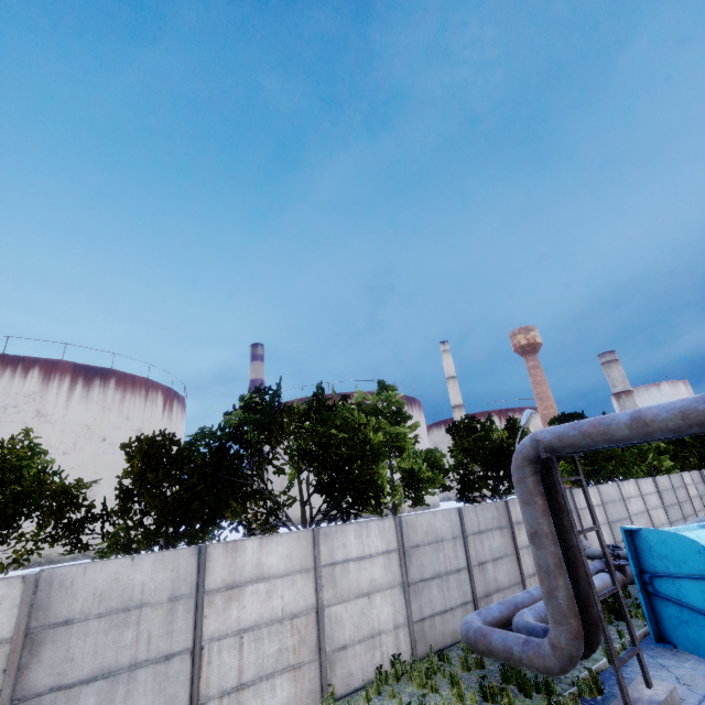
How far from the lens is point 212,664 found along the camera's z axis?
7.30 m

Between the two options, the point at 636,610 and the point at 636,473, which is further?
the point at 636,473

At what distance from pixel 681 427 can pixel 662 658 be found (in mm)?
7266

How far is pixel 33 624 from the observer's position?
6.15 meters

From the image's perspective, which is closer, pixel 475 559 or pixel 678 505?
pixel 475 559

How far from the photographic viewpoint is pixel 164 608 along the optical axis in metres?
7.21

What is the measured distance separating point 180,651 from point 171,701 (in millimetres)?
746

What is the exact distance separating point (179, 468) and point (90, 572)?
15.3ft

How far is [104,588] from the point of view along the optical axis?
6.81m

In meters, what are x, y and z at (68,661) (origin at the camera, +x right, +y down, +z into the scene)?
(-5.00, 5.45, 6.22)

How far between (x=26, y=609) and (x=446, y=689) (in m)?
8.90

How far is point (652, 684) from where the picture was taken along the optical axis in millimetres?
6574

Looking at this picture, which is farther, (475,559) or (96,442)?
(96,442)

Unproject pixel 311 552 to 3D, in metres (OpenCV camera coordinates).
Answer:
(-1.09, 5.27, 9.29)

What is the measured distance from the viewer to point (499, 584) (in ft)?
41.2

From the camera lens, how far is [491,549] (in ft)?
42.4

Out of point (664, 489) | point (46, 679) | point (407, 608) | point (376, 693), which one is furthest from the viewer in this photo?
point (664, 489)

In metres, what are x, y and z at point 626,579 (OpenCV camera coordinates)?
(9.19, 7.63, 11.83)

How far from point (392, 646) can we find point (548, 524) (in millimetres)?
5745

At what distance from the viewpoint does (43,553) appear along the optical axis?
165 ft

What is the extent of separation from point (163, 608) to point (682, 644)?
12.4 meters

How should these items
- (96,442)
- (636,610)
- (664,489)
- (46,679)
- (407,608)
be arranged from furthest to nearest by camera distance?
(96,442) > (664,489) > (636,610) > (407,608) > (46,679)

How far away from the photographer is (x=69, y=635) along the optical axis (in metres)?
6.34
